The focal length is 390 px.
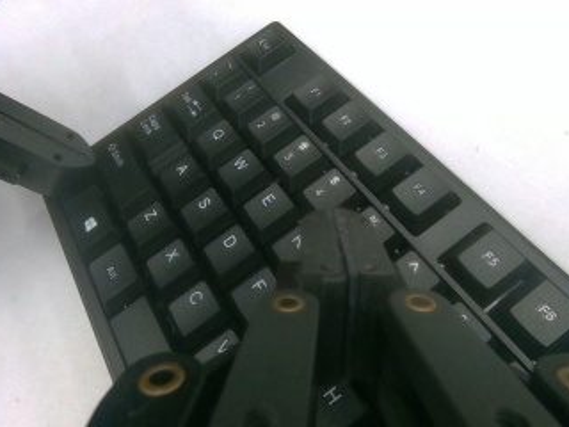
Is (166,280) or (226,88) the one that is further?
(226,88)

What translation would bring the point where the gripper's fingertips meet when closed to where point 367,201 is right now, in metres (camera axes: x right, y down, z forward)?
(0.014, -0.010, 0.014)

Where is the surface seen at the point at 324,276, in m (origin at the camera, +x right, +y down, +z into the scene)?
(0.008, 0.012, 0.074)

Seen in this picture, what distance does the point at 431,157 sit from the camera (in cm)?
12.8

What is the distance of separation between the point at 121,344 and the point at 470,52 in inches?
7.16

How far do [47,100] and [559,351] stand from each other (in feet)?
0.826

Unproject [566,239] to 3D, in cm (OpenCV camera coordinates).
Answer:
(9.5, 0.9, 12.6)

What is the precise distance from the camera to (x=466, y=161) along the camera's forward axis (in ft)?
0.480

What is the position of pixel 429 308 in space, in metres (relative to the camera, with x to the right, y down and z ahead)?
(0.025, 0.016, 0.065)

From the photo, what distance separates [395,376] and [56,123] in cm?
15.6

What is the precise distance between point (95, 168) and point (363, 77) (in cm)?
12.2

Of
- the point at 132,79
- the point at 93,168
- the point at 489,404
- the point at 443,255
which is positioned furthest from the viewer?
the point at 132,79

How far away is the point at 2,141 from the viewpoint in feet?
0.453

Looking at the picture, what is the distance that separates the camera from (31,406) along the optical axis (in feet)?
0.466

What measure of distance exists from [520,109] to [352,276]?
0.124m

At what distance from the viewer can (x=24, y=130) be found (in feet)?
0.475

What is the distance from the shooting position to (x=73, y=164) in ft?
0.509

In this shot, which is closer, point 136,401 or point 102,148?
point 136,401

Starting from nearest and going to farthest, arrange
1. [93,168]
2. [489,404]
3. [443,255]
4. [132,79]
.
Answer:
[489,404], [443,255], [93,168], [132,79]

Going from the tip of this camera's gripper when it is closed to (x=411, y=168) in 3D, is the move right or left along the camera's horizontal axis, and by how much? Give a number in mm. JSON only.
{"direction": "right", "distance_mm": 30}

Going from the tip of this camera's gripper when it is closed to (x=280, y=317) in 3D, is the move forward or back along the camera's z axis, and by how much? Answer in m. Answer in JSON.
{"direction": "back", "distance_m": 0.048}

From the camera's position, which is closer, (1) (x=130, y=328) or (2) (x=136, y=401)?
(2) (x=136, y=401)

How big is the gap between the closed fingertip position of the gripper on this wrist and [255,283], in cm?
2.8

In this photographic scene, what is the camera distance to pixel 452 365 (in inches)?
2.04

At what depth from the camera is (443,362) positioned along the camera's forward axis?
0.053m

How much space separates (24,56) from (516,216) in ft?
0.910

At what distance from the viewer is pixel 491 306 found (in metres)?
0.106
